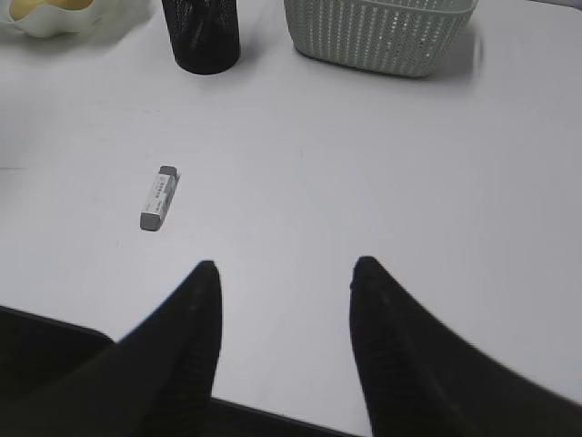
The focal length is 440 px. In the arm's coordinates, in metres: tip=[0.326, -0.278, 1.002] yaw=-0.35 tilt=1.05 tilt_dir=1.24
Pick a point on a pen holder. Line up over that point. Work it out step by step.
Pen holder: at (203, 26)
Where the gripper would land: (295, 431)
Gap right in the picture: about -0.081 m
Gap up in the picture: about 0.357 m
Picture right, in the arm's axes = (cos(yaw), sin(yaw)) = (cos(-0.35), sin(-0.35)) = (0.939, -0.343)
Picture up, in the arm's axes = (-sin(yaw), cos(yaw)) = (0.343, 0.939)
Move = gap right * picture right + gap up * picture up = -0.081 * (0.939, -0.343) + 0.357 * (0.343, 0.939) = (0.046, 0.363) m
New position = tip + move = (0.326, -0.278) + (0.046, 0.363) = (0.372, 0.085) m
Length of the move = sqrt(0.046^2 + 0.363^2) = 0.366 m
Lined up before the move (within 0.02 m)? 0.366 >= 0.02, so no
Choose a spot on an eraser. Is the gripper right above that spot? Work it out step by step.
Eraser: at (158, 200)
Where the gripper would land: (295, 431)
Gap right in the picture: about -0.111 m
Gap up in the picture: about 0.175 m
Picture right, in the arm's axes = (cos(yaw), sin(yaw)) = (cos(-0.35), sin(-0.35)) = (0.939, -0.343)
Picture up, in the arm's axes = (-sin(yaw), cos(yaw)) = (0.343, 0.939)
Move = gap right * picture right + gap up * picture up = -0.111 * (0.939, -0.343) + 0.175 * (0.343, 0.939) = (-0.044, 0.202) m
New position = tip + move = (0.326, -0.278) + (-0.044, 0.202) = (0.282, -0.076) m
Length of the move = sqrt((-0.044)^2 + 0.202^2) = 0.207 m
Lined up (within 0.02 m)? 0.207 >= 0.02, so no
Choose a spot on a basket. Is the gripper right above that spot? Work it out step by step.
Basket: at (393, 36)
Where the gripper would land: (295, 431)
Gap right in the picture: about 0.108 m
Gap up in the picture: about 0.343 m
Picture right, in the arm's axes = (cos(yaw), sin(yaw)) = (cos(-0.35), sin(-0.35)) = (0.939, -0.343)
Picture up, in the arm's axes = (-sin(yaw), cos(yaw)) = (0.343, 0.939)
Move = gap right * picture right + gap up * picture up = 0.108 * (0.939, -0.343) + 0.343 * (0.343, 0.939) = (0.219, 0.285) m
New position = tip + move = (0.326, -0.278) + (0.219, 0.285) = (0.545, 0.007) m
Length of the move = sqrt(0.219^2 + 0.285^2) = 0.359 m
Lined up (within 0.02 m)? 0.359 >= 0.02, so no
